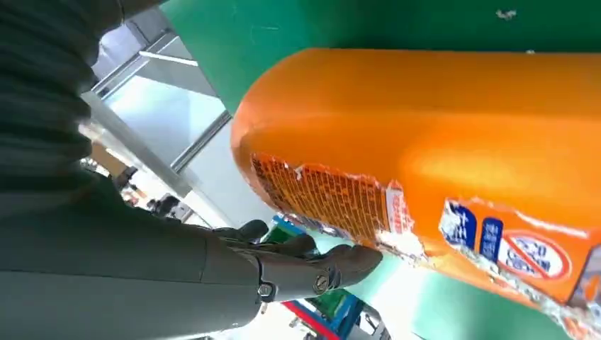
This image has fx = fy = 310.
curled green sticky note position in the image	No curled green sticky note in this image
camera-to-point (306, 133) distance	4 inches
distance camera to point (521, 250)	3 inches
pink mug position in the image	Not visible
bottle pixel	(453, 163)
